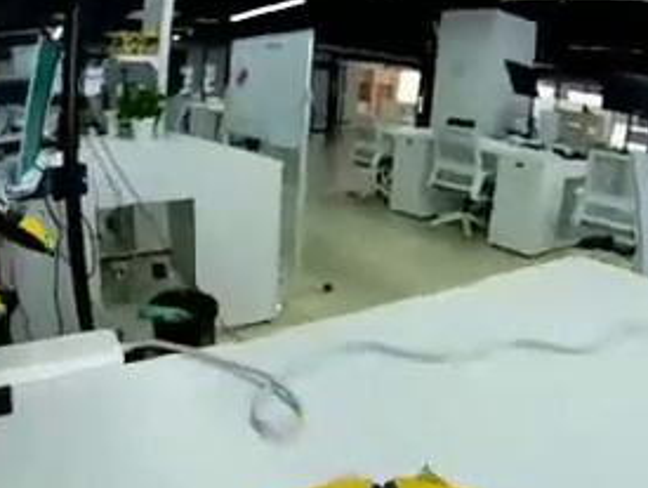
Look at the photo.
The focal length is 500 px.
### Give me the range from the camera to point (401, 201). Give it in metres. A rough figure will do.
about 4.4 metres

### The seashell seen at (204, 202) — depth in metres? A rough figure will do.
I can't spot any seashell.

